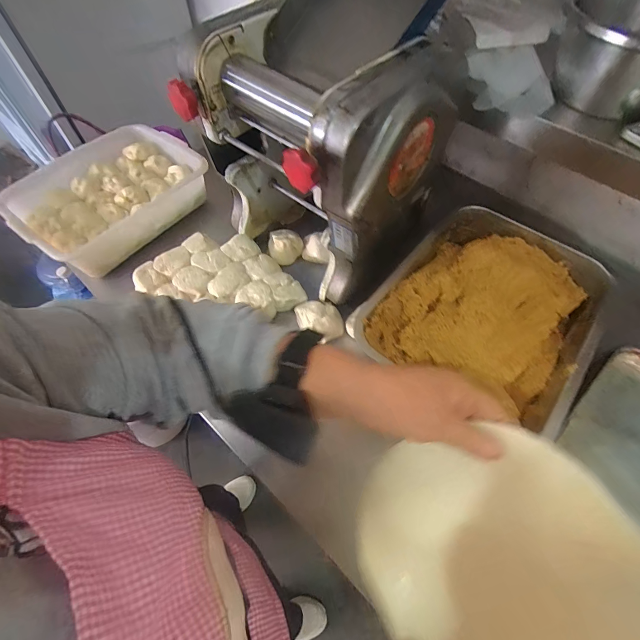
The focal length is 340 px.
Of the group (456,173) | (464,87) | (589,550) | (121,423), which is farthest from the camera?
(456,173)

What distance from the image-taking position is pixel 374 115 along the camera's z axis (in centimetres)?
34.7

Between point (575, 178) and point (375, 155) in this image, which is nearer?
point (375, 155)

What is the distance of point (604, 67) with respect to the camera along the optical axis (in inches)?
16.64

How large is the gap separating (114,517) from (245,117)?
0.489m

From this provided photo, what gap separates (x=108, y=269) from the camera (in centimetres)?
66.9

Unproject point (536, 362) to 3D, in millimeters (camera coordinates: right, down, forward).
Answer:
(299, 58, 469)

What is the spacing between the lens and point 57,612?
14.9 cm

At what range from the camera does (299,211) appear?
736mm

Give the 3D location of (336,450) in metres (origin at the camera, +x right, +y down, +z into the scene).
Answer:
(0.038, 0.298, 0.773)

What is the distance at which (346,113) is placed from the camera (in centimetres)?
33.9

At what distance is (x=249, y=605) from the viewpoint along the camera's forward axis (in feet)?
0.962

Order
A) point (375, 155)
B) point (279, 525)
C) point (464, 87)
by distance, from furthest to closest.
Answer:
point (279, 525) → point (464, 87) → point (375, 155)

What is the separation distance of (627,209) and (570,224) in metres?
0.101

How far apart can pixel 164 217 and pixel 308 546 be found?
1061 millimetres

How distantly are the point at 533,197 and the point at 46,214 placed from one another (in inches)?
40.93

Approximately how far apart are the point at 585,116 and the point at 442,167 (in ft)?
1.332

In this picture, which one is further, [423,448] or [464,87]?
[464,87]

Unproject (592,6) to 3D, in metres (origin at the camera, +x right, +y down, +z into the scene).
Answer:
(0.327, -0.377, 0.407)

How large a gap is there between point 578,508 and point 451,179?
0.844 meters

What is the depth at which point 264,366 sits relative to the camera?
0.920 feet

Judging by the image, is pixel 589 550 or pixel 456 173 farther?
pixel 456 173

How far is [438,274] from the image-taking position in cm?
51.8
